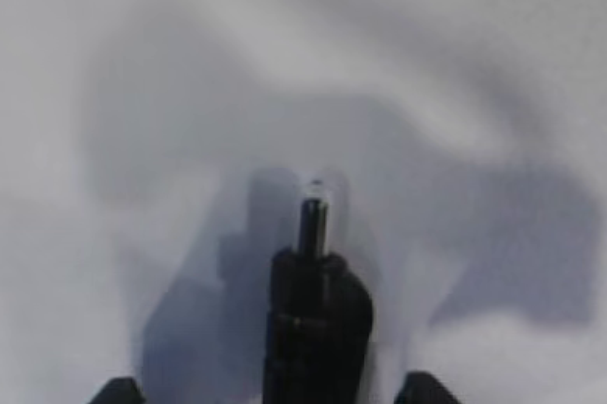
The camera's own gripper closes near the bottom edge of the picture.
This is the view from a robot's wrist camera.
Before approaching the pen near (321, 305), the arm must first move 0.9 cm to the right and 1.7 cm up.
Looking through the camera, the pen is about 11.3 cm away.
